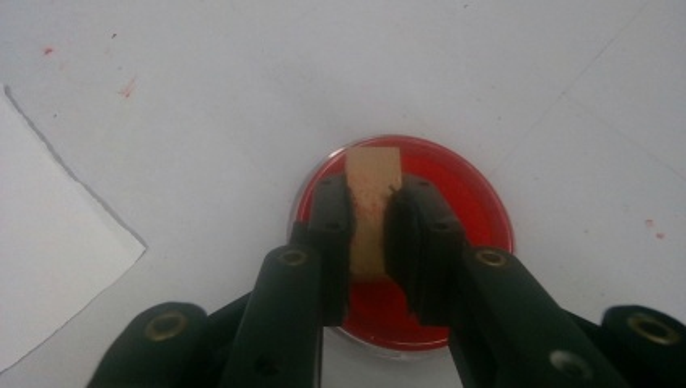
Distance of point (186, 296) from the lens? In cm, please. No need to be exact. 12 centimetres
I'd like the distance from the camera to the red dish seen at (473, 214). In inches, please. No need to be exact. 5 inches
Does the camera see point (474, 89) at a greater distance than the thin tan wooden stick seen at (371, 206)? Yes
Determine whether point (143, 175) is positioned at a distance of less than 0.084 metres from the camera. No
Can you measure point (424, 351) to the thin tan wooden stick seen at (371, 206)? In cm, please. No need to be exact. 5 centimetres
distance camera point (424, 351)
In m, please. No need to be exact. 0.11 metres
